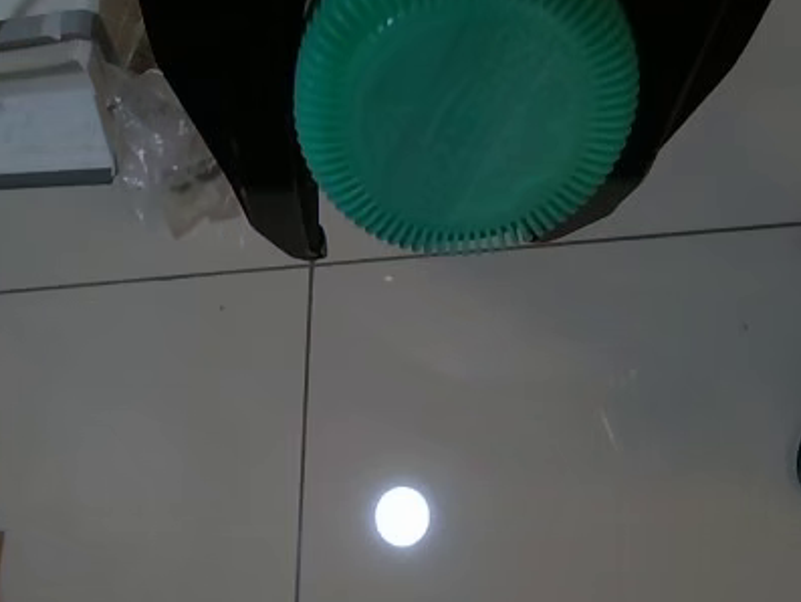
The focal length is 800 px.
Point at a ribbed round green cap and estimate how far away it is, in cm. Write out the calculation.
Position in the image: (467, 69)
Endpoints: (297, 71), (636, 71)
Span in pixels = 636 - 297 = 339 px
Real span ≈ 2.9 cm
Depth = focal length * real span / span in pixels = 800 * 2.9 / 339 = 6.8 cm
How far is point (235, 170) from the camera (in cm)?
7.8
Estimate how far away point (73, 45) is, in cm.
76.1
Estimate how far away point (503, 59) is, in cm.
6.5
